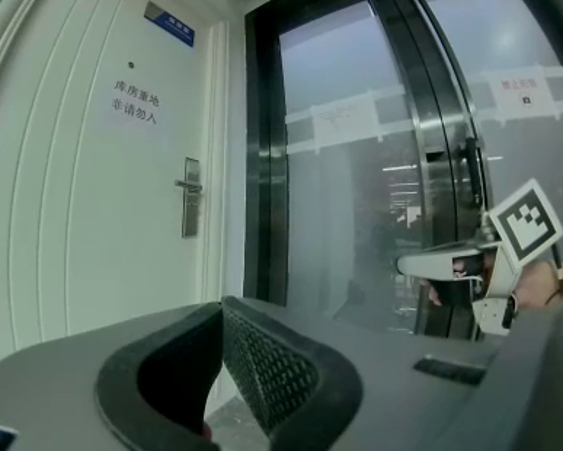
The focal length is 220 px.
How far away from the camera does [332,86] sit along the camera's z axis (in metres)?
1.116

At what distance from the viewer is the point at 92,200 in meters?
0.494

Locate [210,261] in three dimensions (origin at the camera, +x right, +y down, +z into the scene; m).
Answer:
(-0.300, 0.160, 0.912)

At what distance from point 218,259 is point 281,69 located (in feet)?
4.125

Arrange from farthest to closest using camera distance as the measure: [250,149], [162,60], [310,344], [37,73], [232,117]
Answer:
[250,149]
[232,117]
[162,60]
[37,73]
[310,344]

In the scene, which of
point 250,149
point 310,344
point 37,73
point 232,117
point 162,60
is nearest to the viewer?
point 310,344

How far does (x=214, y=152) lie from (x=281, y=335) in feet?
3.216

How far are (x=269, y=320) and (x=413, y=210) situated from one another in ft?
3.507

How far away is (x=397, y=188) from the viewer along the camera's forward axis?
1.000m

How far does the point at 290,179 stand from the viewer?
122.0 cm

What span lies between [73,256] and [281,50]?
1.660 m

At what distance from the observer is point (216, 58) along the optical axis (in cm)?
94.0

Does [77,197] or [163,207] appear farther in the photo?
[163,207]

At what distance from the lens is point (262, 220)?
1.181 meters

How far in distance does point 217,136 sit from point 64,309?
3.032ft

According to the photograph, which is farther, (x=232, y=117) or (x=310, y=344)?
(x=232, y=117)

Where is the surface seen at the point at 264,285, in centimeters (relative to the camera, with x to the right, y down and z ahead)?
(-8.6, 32.5, 118.0)

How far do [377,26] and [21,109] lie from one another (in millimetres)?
1705

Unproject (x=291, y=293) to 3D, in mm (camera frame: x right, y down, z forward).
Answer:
(61, 362, 1193)

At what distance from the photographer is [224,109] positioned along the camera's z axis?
0.982 metres

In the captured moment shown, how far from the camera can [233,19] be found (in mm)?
1105

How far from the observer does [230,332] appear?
0.326 feet

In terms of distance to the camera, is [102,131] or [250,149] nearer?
[102,131]
